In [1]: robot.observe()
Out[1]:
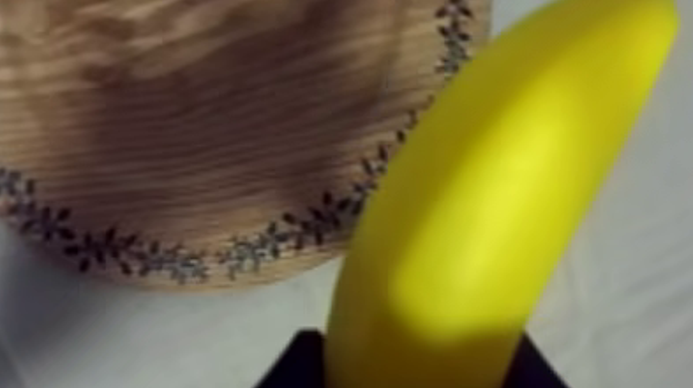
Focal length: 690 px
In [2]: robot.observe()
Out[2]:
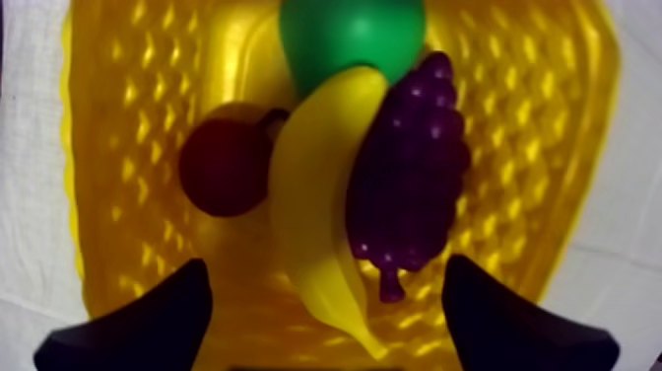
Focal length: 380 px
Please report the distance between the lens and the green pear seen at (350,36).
130 mm
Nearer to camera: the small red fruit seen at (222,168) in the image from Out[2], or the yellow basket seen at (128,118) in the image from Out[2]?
The yellow basket
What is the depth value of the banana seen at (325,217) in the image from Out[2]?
160 mm
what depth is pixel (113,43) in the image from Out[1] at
323 mm
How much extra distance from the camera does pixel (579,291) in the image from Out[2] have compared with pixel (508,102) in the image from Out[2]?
120 mm
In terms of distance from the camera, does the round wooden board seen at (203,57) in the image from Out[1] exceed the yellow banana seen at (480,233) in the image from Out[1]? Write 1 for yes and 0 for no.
1
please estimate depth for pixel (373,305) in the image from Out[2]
207 mm
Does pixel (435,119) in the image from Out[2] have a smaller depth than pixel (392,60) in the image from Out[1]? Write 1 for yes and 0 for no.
1
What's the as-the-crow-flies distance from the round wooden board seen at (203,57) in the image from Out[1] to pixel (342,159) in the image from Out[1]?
89 mm
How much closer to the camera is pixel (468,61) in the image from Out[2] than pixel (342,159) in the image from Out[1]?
171 mm
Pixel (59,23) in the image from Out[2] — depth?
156 mm
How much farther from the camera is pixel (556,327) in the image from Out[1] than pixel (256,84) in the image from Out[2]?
236 mm
